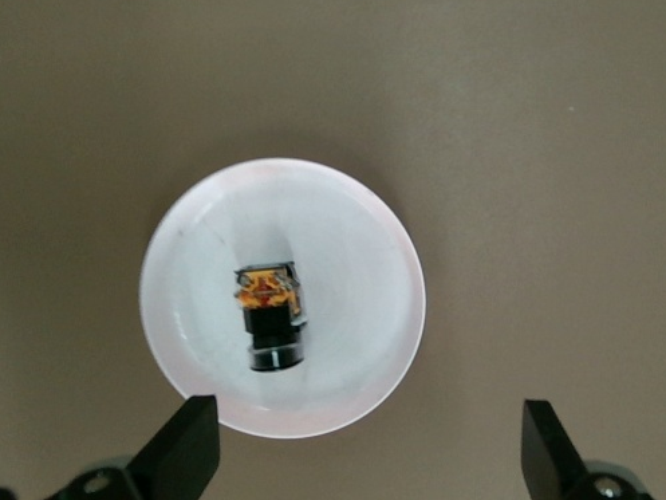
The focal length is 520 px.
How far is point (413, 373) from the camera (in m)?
0.36
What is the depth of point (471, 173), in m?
0.35
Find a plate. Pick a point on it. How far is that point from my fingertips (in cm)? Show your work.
Where the fingertips would meet: pixel (375, 412), depth ≈ 16.4 cm
Plate: pixel (264, 211), depth ≈ 34.5 cm
Forward = object depth - fingertip depth = 34.5 - 16.4 = 18.1 cm
Right of the fingertips ≈ -8.5 cm
Down from the fingertips ≈ -6.8 cm
Distance = √(forward² + right² + down²) = √(18.1² + (-8.5)² + (-6.8)²) = 21.1 cm
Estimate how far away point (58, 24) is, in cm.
33.7
